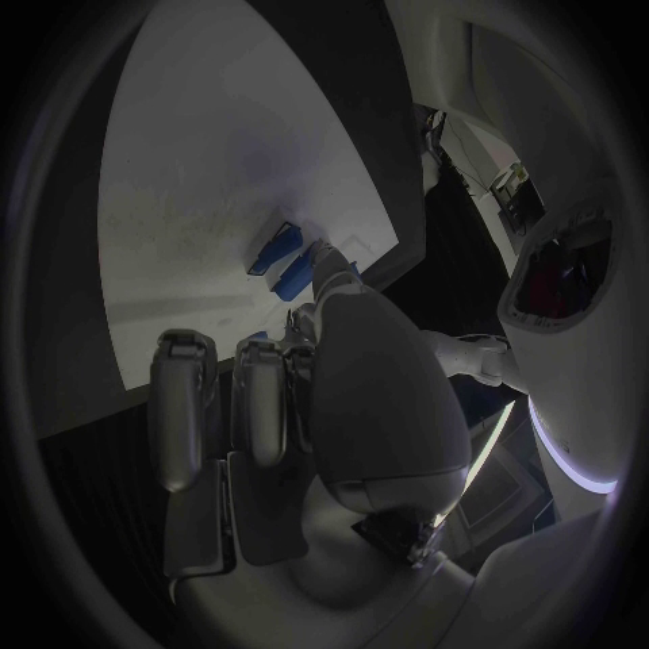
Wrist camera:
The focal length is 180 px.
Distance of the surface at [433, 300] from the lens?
111.8 centimetres
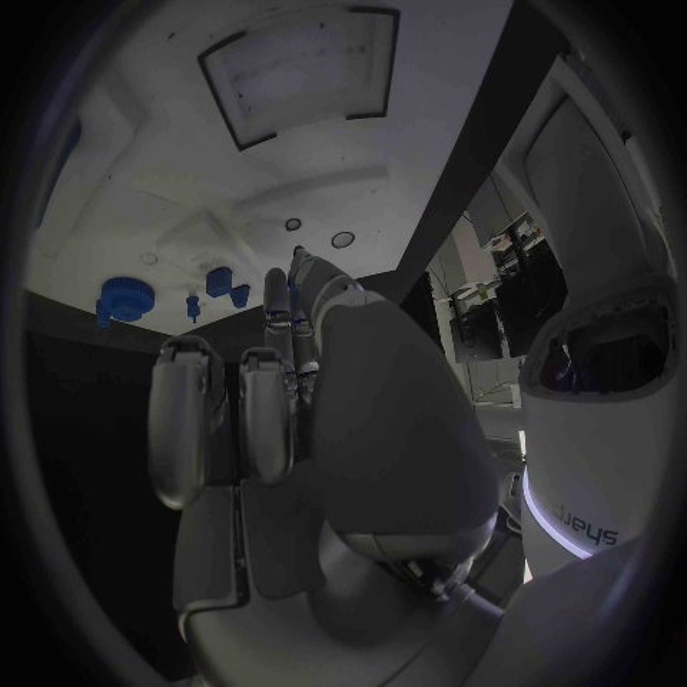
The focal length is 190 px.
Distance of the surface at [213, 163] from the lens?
7.4 centimetres
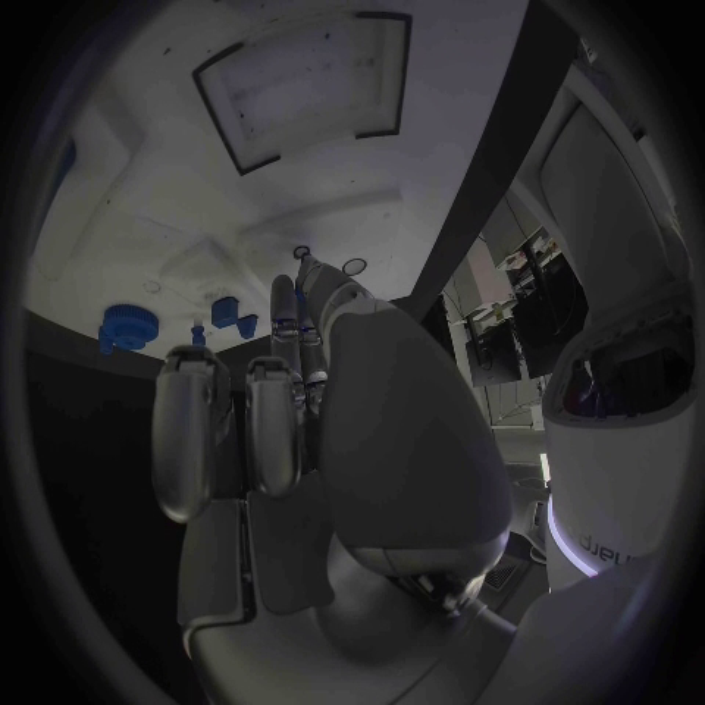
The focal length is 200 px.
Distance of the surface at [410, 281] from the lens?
22.8 centimetres
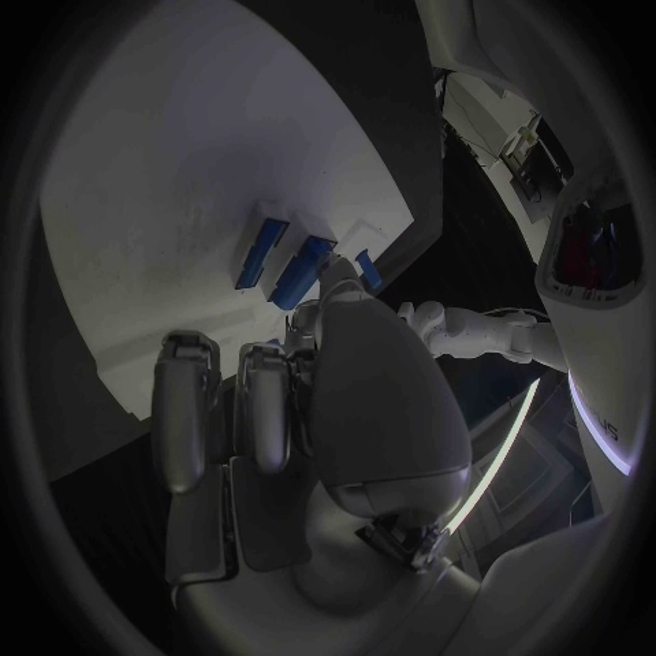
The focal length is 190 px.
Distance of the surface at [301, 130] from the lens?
7.3 centimetres
